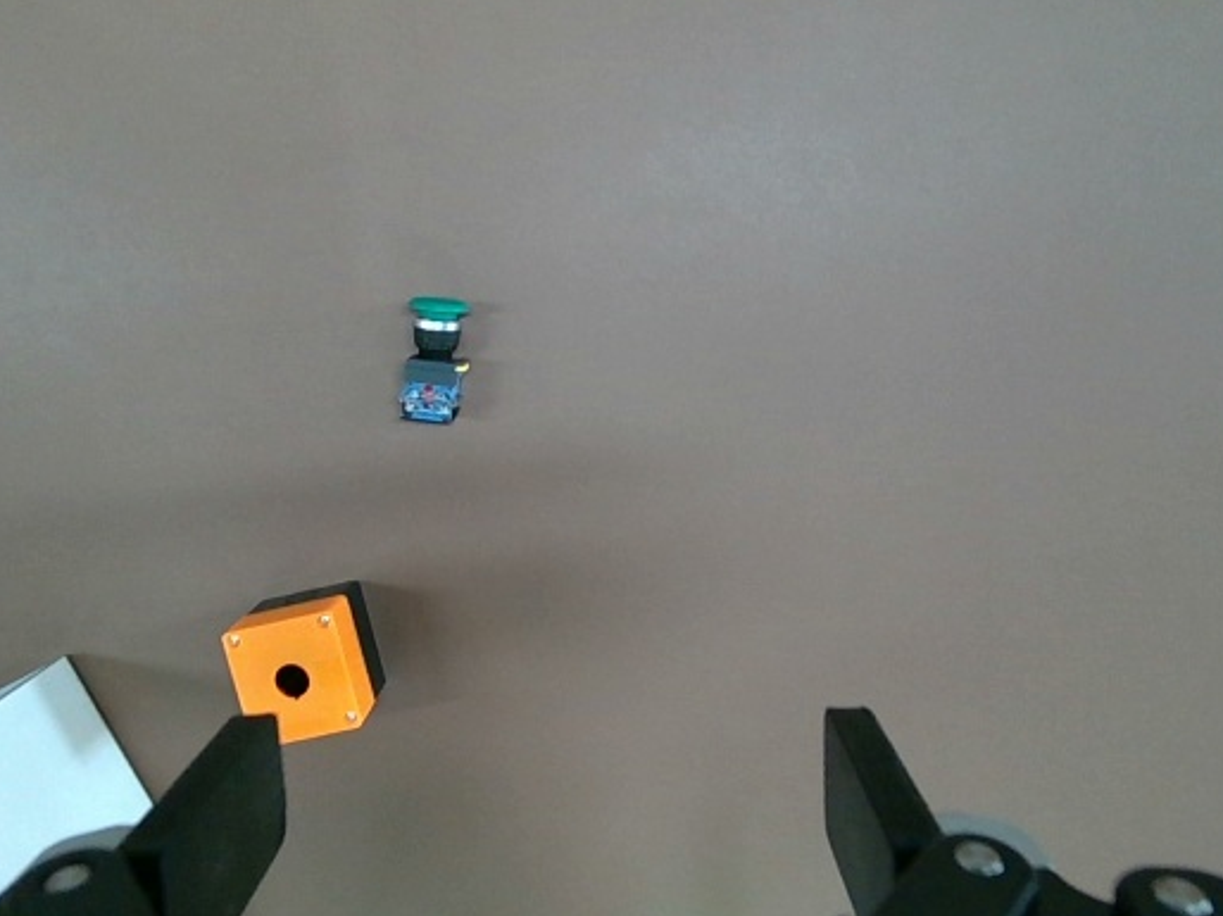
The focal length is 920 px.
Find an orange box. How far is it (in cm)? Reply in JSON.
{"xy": [305, 662], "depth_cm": 56.7}
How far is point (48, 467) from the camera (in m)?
0.62
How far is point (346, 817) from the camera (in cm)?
64.7
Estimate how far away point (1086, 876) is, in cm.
64.9
